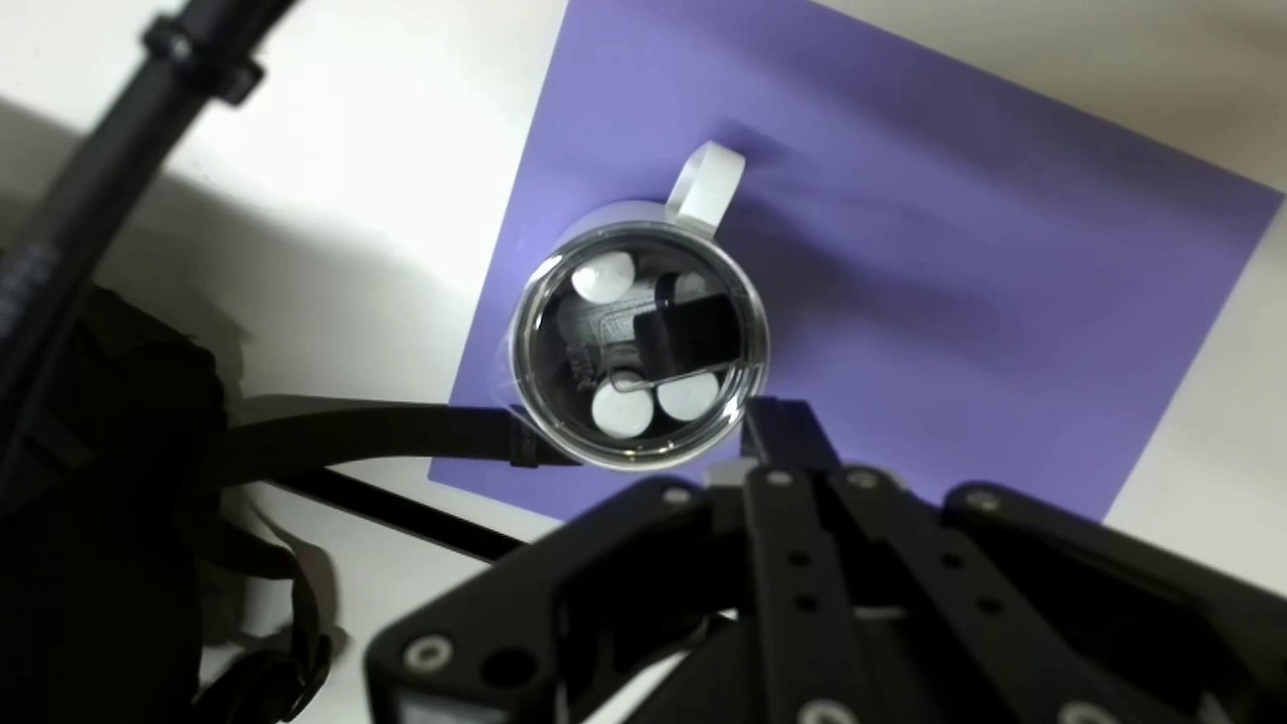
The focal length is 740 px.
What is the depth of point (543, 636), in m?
0.09
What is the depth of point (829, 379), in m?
0.35
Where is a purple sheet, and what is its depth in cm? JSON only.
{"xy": [989, 249], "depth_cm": 33.4}
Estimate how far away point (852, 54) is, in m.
0.31
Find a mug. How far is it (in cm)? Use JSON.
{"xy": [636, 325], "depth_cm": 24.3}
